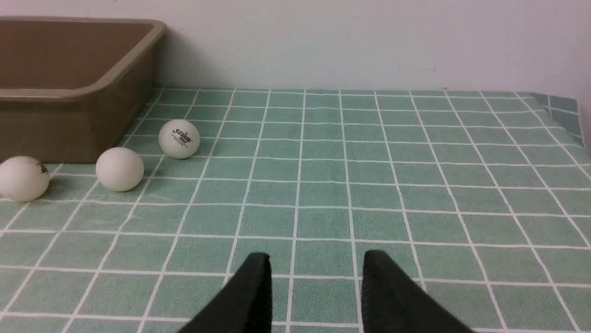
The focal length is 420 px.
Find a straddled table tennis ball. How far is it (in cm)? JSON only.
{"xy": [179, 140], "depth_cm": 41.3}
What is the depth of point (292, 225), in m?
0.357
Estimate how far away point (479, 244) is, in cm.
34.2
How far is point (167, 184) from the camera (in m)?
0.401
